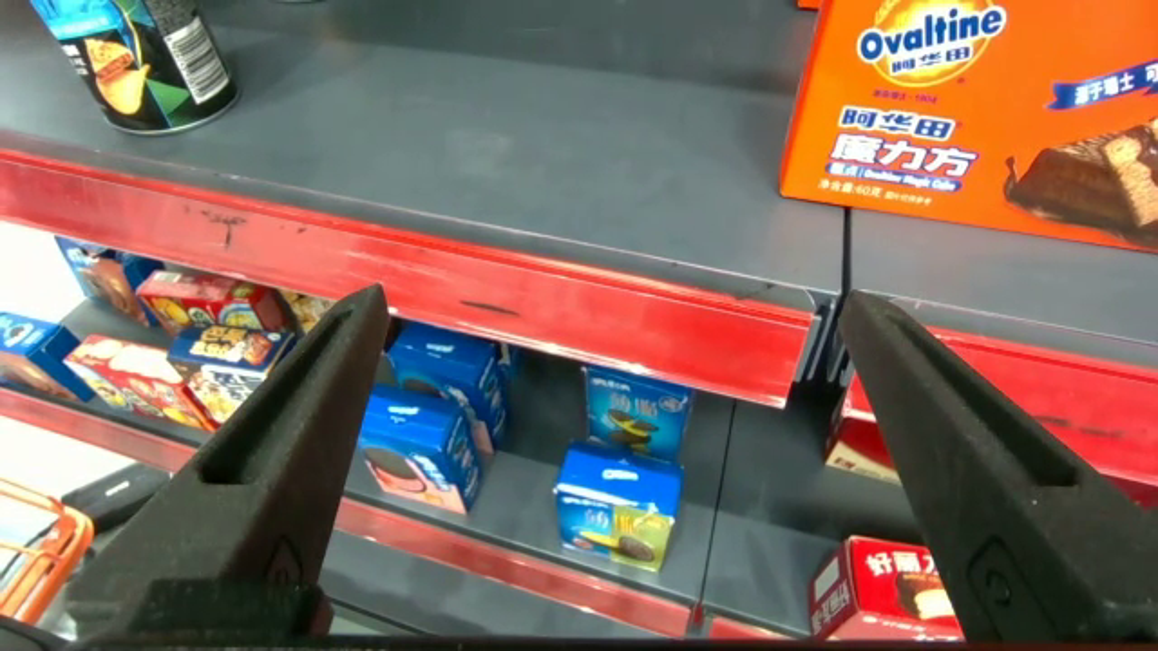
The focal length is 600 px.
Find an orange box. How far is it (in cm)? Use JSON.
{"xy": [974, 120], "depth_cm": 20.5}
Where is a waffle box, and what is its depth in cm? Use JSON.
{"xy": [617, 489], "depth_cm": 46.9}
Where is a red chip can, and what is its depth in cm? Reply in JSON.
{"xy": [138, 46], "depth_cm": 27.4}
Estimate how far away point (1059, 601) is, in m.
0.067
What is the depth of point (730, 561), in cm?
55.6
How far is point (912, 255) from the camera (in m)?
0.226
